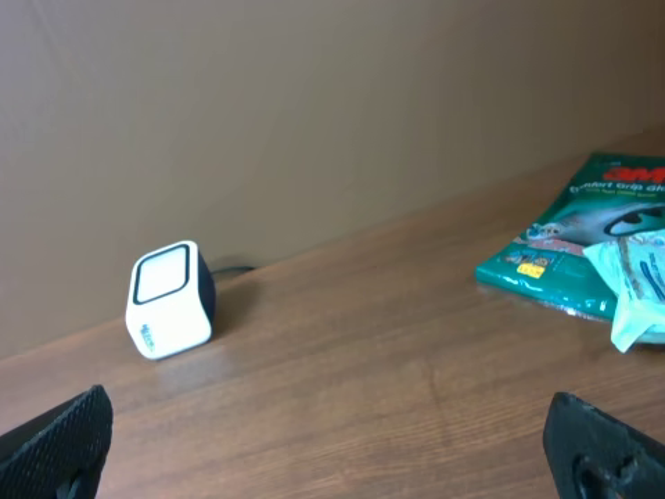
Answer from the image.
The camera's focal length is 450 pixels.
The image puts the spot at pixel (110, 282) at a depth of 638 millimeters.
Measured from the camera, the spot at pixel (529, 63) sits behind the spot at pixel (165, 448) by 181 millimeters.
The spot at pixel (165, 448) lies at a distance from the spot at pixel (529, 63) of about 591 millimeters.
The spot at pixel (110, 282) lies at a distance from the spot at pixel (330, 259) of about 320 millimeters.
The estimated distance from the spot at pixel (128, 101) to the spot at pixel (202, 369) is 332 millimeters.
Between the spot at pixel (202, 369) and the spot at pixel (452, 180), the one that comes first in depth is the spot at pixel (202, 369).
